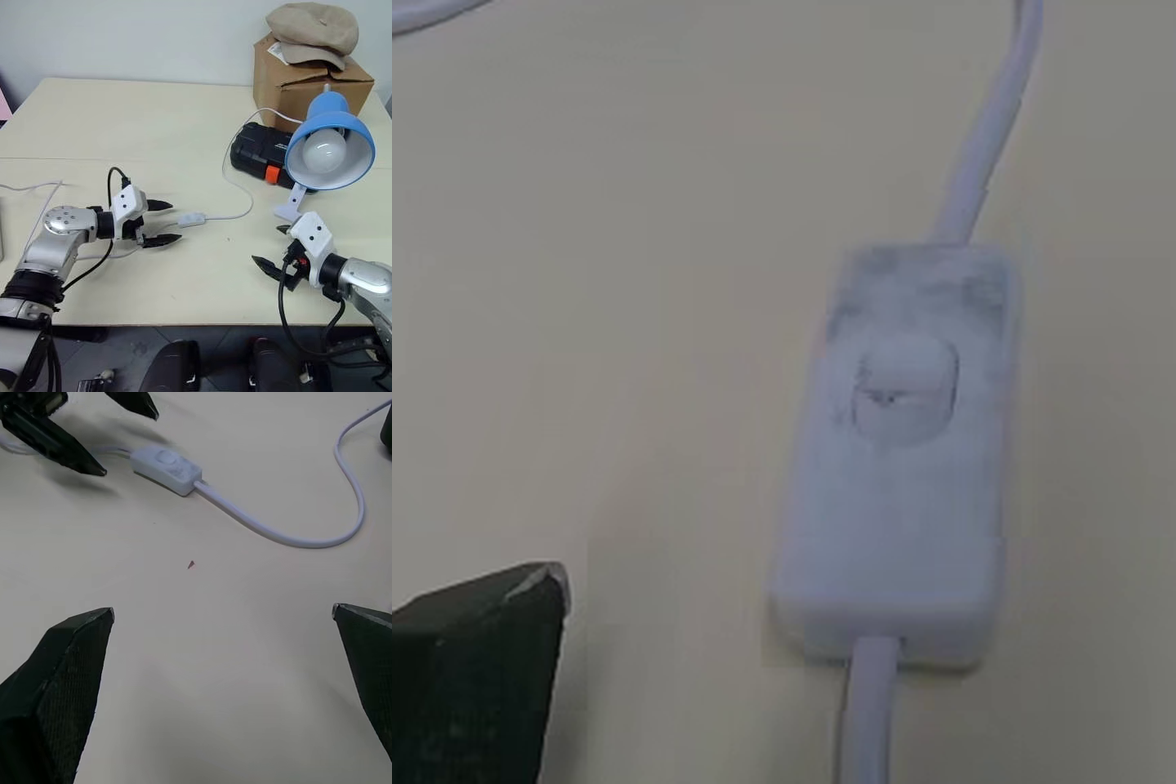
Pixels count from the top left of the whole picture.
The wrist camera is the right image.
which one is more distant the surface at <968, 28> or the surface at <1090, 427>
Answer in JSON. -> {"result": "surface at <968, 28>"}
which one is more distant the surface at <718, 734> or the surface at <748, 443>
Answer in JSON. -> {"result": "surface at <748, 443>"}
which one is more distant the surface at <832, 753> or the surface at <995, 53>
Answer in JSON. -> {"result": "surface at <995, 53>"}
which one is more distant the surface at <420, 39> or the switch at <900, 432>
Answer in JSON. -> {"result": "surface at <420, 39>"}
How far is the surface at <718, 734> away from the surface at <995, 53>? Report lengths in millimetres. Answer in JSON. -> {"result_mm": 129}
